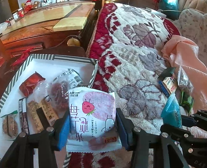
The striped tray near x=62, y=57 vs the strawberry snack packet near x=93, y=118: how much deeper into the scene is the first? 5.6 in
The spot at pixel x=26, y=119 vs the spot at pixel x=88, y=136: how much deeper into the scene is the first? 2.6 in
The spot at pixel x=71, y=53 vs the spot at pixel x=134, y=128: how much deeper into the scene is the first? 8.6 in
The spot at pixel x=67, y=29 vs the spot at pixel x=112, y=47: how much deeper into the scene is the first? 3.1 in
Give me the range from the camera to the spot at pixel x=160, y=36. 15.4 in
What distance is there between the striped tray near x=62, y=57 and the spot at pixel x=160, y=36? 18.3 in
